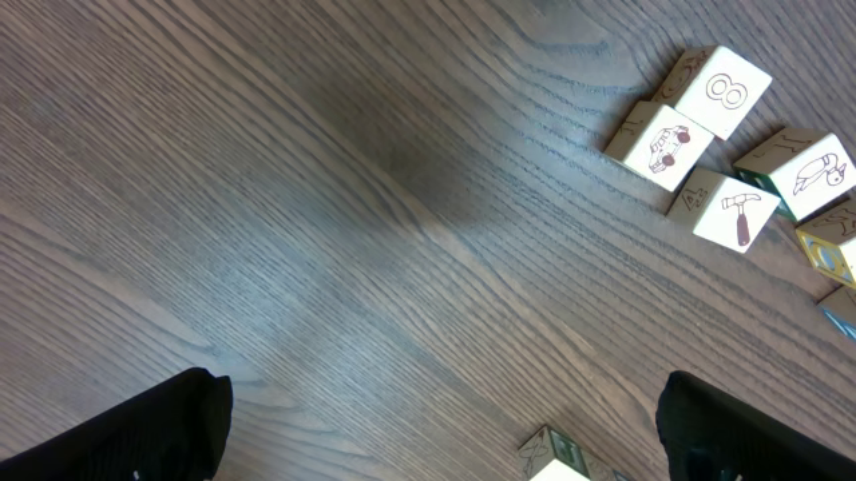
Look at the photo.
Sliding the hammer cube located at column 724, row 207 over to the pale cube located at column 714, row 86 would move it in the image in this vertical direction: up.
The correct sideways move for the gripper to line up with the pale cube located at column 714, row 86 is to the right.
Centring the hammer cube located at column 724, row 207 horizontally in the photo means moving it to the left.
